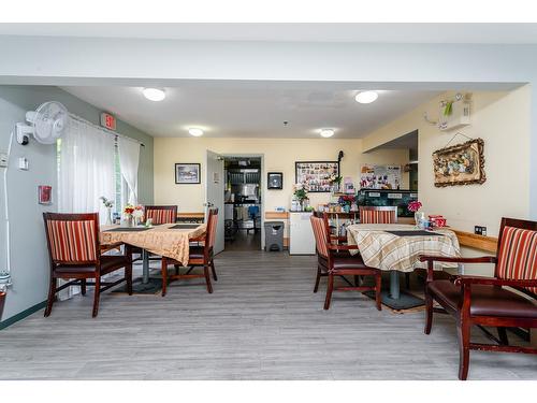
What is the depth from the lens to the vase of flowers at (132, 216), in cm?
332.6
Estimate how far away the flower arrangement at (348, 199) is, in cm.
502.3
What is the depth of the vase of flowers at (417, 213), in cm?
303.3
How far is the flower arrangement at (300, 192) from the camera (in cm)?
516.4
